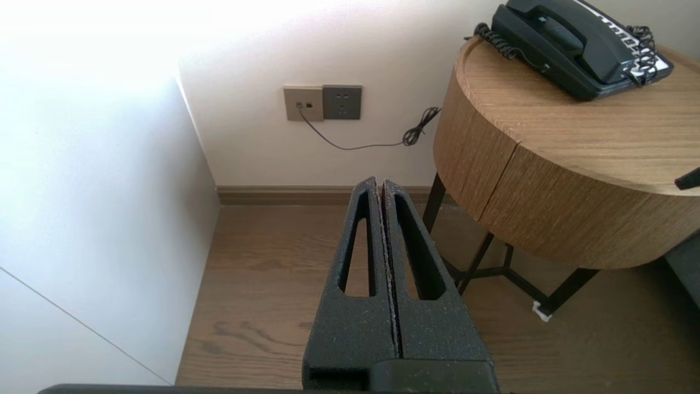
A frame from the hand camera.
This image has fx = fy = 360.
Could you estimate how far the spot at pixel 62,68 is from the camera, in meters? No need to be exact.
0.45 m.
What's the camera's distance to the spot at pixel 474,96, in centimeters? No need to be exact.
47 cm.
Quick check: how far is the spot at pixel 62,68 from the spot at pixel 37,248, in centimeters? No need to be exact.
23 cm.
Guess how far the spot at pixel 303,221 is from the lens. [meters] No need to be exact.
1.07 m.
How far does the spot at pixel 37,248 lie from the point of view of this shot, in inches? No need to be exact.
17 in.
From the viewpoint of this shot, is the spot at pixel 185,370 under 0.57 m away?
No.
